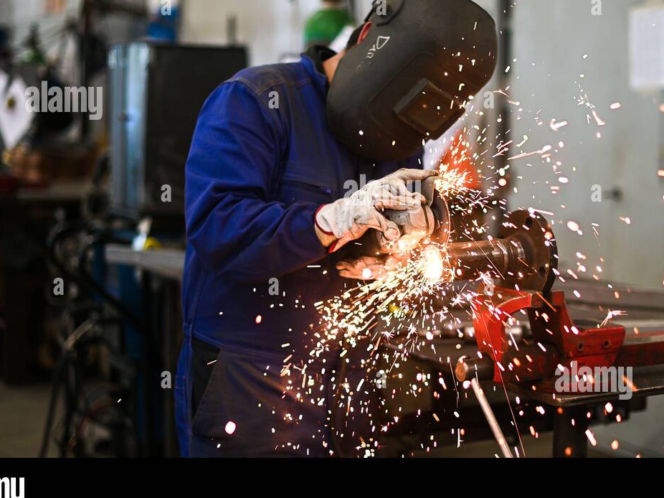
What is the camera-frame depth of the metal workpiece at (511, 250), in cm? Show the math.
Edges: (446, 252), (557, 252)
Actual size across the line of sight ≈ 20.8 cm
Apparent size = 557 − 446 = 111 px
Focal length ≈ 880 px
Depth = focal length × actual size / apparent size = 880 × 20.8 / 111 = 164.9 cm
